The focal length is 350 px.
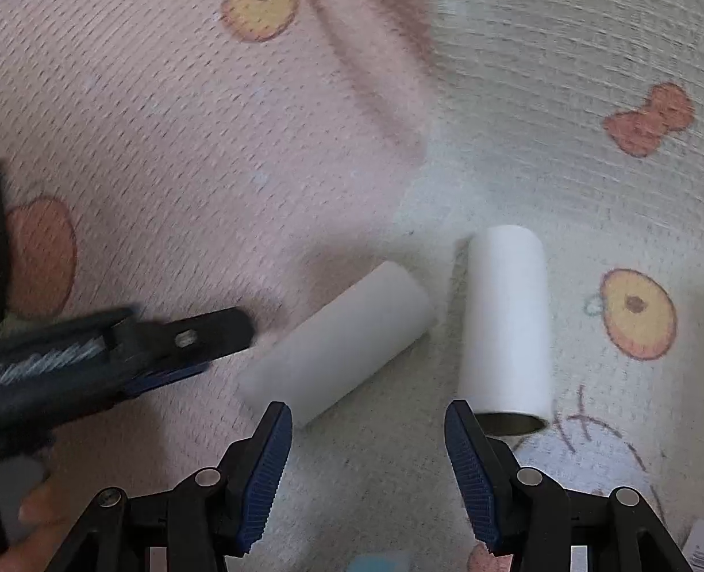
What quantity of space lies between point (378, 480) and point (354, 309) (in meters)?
0.08

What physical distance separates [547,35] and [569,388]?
185 millimetres

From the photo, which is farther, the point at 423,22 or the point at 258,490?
the point at 423,22

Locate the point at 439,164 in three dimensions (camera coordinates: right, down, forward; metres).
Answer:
(0.054, -0.076, 0.206)

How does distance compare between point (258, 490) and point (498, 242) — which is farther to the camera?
point (498, 242)

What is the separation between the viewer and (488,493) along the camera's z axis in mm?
67

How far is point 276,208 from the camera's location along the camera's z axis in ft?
0.68

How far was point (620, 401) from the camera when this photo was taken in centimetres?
12.5

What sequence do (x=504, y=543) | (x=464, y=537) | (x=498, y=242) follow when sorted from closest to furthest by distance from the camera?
(x=504, y=543), (x=464, y=537), (x=498, y=242)

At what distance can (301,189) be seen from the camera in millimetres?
213

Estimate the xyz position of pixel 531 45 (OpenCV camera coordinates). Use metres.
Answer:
(0.097, -0.137, 0.144)

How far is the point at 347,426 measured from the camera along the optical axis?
0.16 meters

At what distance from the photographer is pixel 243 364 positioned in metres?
0.16

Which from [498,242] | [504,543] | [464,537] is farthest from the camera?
[498,242]

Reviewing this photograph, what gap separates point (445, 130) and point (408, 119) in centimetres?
2.7

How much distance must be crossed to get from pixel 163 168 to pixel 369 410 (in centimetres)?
17.4

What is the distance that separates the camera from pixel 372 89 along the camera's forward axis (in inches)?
8.76

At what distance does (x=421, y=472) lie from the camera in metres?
0.14

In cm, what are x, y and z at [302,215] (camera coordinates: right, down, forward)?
(-3.0, -4.2, 20.7)

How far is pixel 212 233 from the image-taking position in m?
0.20

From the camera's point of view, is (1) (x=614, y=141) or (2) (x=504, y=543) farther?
(1) (x=614, y=141)

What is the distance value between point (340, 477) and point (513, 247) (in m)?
0.14

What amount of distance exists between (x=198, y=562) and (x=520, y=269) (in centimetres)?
15.9
